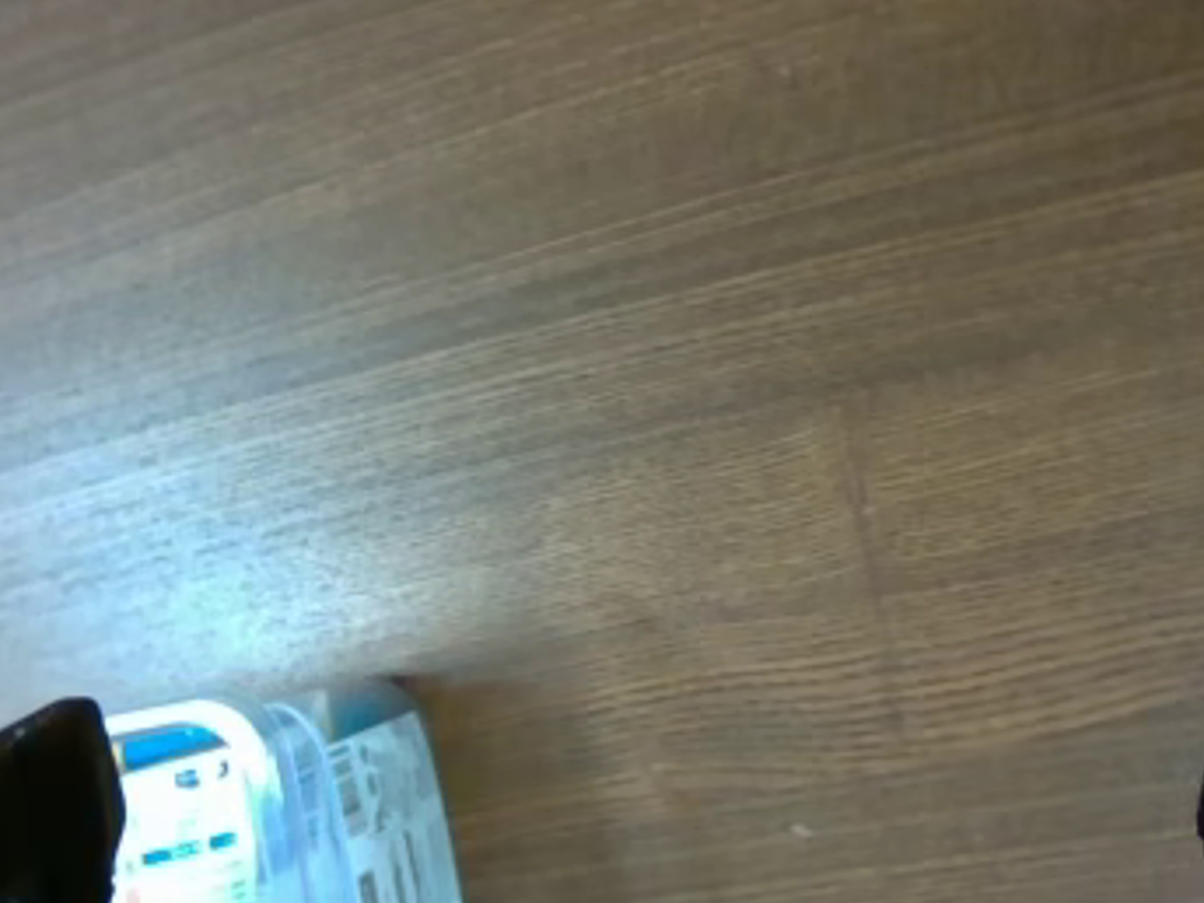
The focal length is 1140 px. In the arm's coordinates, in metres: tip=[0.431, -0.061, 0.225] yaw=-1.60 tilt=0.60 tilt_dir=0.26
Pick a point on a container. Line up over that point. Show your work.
Container: pixel (285, 852)
Where the gripper would land: (855, 588)
Error right in the image ≈ -0.131 m
Error up in the image ≈ -0.060 m
Image right, in the arm's axes = (cos(yaw), sin(yaw)) = (cos(-1.60), sin(-1.60)) = (-0.029, -1.000)
Image up, in the arm's axes = (-sin(yaw), cos(yaw)) = (1.000, -0.029)
Move = error right × image right + error up × image up = -0.131 × (-0.029, -1.000) + (-0.060) × (1.000, -0.029) = (-0.056, 0.133) m
Target = tip + move = (0.431, -0.061) + (-0.056, 0.133) = (0.375, 0.072) m
Length of the move = √((-0.056)² + 0.133²) = 0.144 m
Lined up to begin with (within 0.02 m)? 0.144 ≥ 0.02, so no
